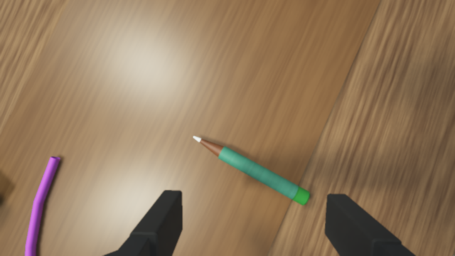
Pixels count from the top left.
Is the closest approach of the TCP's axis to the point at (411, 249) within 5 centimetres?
No

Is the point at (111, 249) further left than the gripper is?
Yes

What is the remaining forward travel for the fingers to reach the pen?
4.6 centimetres

